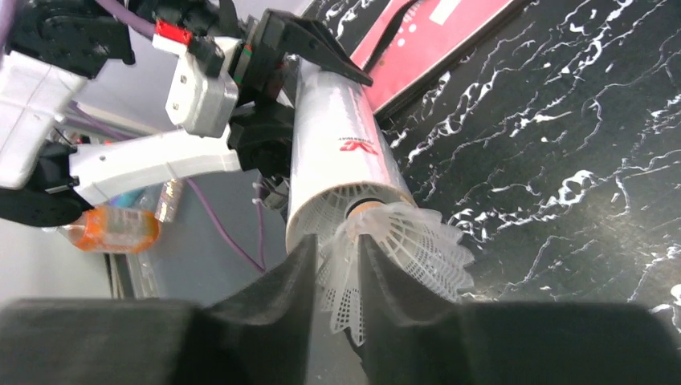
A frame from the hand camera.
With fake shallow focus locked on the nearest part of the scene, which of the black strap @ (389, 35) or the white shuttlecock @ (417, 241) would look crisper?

the white shuttlecock

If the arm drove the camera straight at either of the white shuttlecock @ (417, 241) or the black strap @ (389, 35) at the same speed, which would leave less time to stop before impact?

the white shuttlecock

